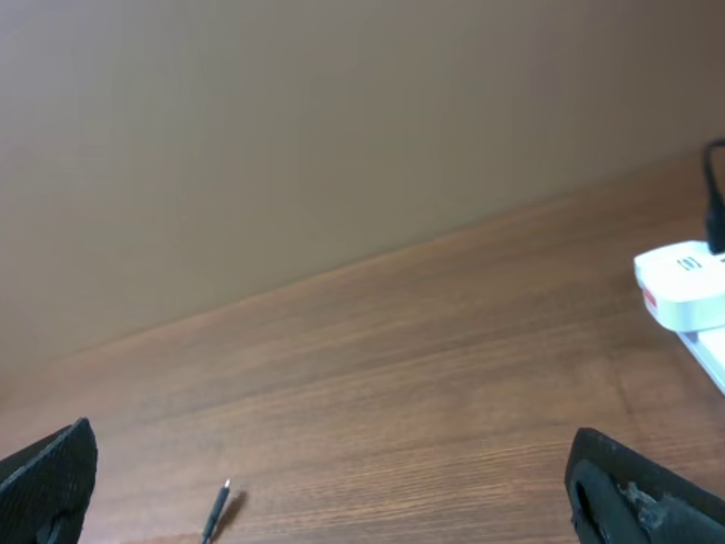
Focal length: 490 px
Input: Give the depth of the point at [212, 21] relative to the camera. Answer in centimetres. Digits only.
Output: 52.9
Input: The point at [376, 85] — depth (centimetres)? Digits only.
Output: 55.0
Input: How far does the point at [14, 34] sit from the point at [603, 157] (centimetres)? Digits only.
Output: 70.0
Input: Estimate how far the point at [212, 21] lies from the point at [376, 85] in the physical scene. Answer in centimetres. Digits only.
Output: 19.5
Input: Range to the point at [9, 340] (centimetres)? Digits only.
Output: 76.7
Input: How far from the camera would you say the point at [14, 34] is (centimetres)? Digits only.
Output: 54.6
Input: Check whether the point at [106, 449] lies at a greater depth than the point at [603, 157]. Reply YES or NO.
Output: NO.
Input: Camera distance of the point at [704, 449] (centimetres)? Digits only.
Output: 26.7
